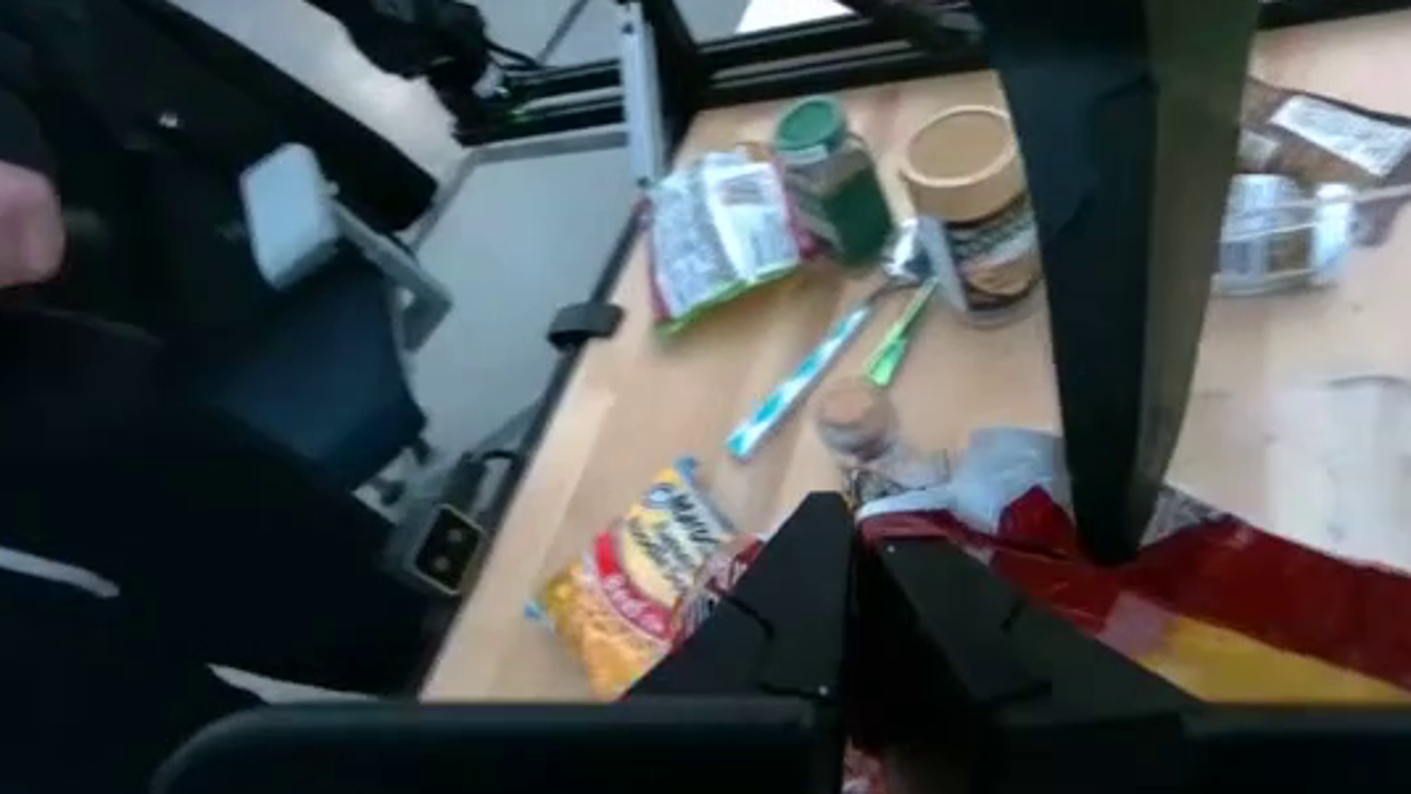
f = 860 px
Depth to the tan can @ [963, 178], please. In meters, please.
approx. 0.400 meters

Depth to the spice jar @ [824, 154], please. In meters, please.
approx. 0.472 meters

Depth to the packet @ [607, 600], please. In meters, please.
approx. 0.418 meters

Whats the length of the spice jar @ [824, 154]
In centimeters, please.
approx. 10.7 centimeters

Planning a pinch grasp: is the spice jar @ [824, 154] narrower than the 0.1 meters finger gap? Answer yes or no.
yes

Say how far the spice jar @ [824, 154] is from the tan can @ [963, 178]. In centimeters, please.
approx. 9.9 centimeters

